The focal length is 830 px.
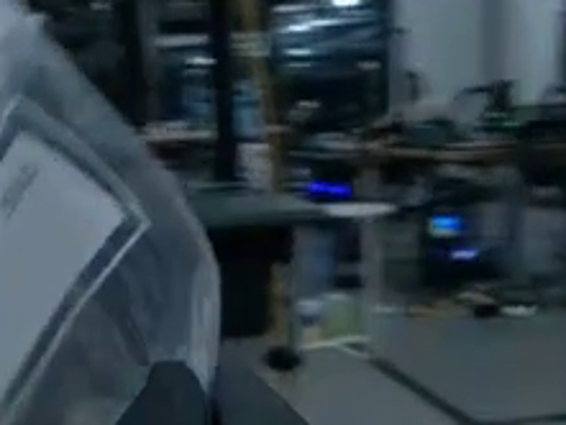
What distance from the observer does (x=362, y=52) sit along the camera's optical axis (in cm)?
513.6

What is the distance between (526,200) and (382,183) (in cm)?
72.5

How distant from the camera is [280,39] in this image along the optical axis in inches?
200.33

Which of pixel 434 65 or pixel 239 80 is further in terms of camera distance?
pixel 434 65

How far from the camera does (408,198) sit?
4.74m

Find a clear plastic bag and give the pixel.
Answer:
(29, 280)

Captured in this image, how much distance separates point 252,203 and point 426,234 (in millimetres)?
3672

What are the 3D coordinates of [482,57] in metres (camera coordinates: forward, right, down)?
(5.261, 1.129, -0.900)

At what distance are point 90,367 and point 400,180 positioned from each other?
468.5cm

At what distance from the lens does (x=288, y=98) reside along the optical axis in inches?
200.97

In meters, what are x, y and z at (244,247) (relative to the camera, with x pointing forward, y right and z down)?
(1.047, -0.051, 0.043)

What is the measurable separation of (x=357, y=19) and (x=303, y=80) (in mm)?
466

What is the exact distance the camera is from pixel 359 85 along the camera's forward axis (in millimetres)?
5139

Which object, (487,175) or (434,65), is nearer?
(487,175)

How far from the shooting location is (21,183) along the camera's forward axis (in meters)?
0.12

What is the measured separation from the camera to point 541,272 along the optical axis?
461.9 cm

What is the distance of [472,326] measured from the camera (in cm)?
417.6

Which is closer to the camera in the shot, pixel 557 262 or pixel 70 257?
pixel 70 257
